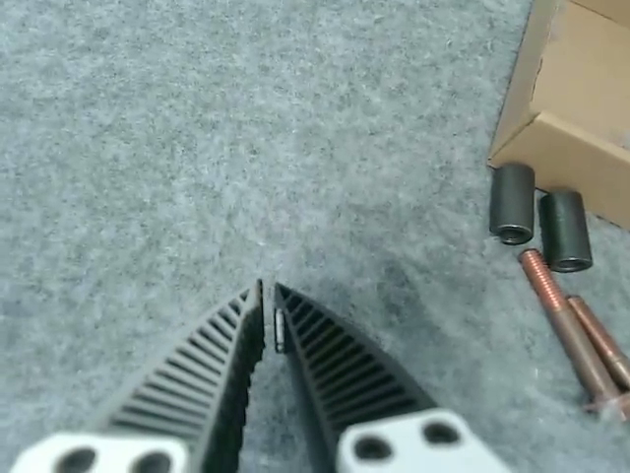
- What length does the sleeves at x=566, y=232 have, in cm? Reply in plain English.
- From one end to the other, the sleeves at x=566, y=232 is roughly 3.8 centimetres.
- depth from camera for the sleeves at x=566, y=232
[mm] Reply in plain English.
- The sleeves at x=566, y=232 lies at roughly 193 millimetres from the camera.
